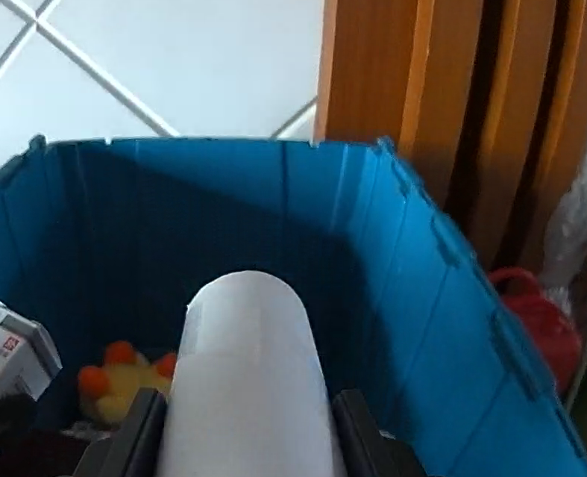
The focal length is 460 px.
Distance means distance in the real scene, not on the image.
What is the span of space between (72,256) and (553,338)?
2.315 feet

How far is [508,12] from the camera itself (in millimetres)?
580

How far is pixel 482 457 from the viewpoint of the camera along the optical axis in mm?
229

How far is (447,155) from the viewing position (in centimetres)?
66.7

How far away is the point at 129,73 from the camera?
25.43 inches

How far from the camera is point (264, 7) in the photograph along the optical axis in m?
0.641

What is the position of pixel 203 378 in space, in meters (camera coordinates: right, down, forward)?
(-0.021, 0.033, 0.105)

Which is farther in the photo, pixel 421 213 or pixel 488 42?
pixel 488 42

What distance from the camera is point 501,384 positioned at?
229 millimetres

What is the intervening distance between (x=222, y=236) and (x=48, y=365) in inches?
14.98

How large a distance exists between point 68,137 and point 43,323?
0.369m

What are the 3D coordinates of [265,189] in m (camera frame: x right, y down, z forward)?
(-0.032, -0.056, 0.525)

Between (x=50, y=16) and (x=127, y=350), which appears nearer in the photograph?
(x=127, y=350)

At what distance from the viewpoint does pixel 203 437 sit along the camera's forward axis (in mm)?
87

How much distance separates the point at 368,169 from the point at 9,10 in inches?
22.77

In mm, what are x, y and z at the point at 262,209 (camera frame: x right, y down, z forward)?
(-36, -34, 534)

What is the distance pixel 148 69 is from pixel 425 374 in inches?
22.93

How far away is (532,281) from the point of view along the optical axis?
0.691 metres

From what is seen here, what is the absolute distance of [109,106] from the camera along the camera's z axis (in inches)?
26.12

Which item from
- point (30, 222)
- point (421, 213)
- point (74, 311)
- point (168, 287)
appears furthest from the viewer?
point (168, 287)

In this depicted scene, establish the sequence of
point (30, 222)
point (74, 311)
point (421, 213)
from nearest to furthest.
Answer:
point (421, 213), point (30, 222), point (74, 311)

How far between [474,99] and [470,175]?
12.8 cm

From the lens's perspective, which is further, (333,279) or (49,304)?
(333,279)
